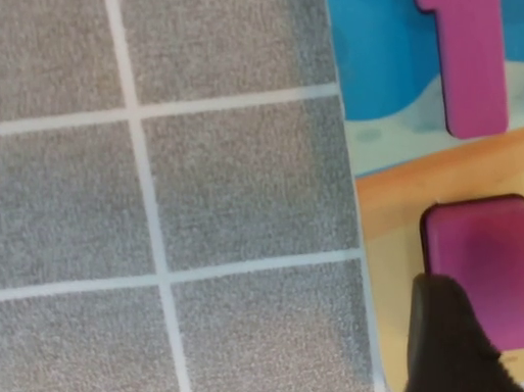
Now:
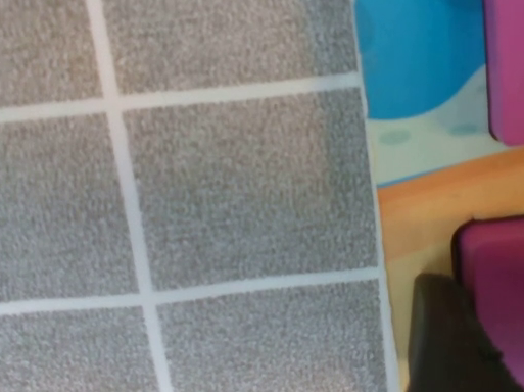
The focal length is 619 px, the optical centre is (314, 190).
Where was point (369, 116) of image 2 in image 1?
[346, 118]
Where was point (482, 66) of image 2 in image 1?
[438, 75]
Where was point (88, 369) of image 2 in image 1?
[111, 342]
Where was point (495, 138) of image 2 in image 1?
[451, 134]
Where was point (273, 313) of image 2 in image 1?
[270, 290]
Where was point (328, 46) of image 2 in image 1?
[311, 61]
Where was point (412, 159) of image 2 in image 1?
[383, 154]
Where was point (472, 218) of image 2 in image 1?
[436, 203]
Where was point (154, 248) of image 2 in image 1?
[169, 235]
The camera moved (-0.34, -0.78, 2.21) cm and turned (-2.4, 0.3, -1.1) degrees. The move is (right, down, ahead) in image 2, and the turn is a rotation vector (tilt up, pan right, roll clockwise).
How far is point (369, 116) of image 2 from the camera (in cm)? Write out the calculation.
Match in image 1: (346, 118)
Lens distortion: small
Corrected for the turn = (346, 118) rotated by (2.4, -0.3, 1.1) degrees = (345, 92)
Parallax in x = 345 - 369 = -24 px
Pixels from centre = 345 - 314 = 31 px
Depth = (focal length * move right - pixels from centre * move ahead) / parallax = (619 * (-0.34) - 31 * 2.21) / (-24) = (-210.46 - 68.51) / (-24) = -278.97 / (-24) = 11.6 cm
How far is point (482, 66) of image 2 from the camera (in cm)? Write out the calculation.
Match in image 1: (438, 75)
Lens distortion: small
Corrected for the turn = (438, 75) rotated by (2.4, -0.3, 1.1) degrees = (438, 50)
Parallax in x = 438 - 482 = -44 px
Pixels from centre = 438 - 314 = 124 px
Depth = (focal length * move right - pixels from centre * move ahead) / parallax = (619 * (-0.34) - 124 * 2.21) / (-44) = (-210.46 - 274.04) / (-44) = -484.5 / (-44) = 11.0 cm
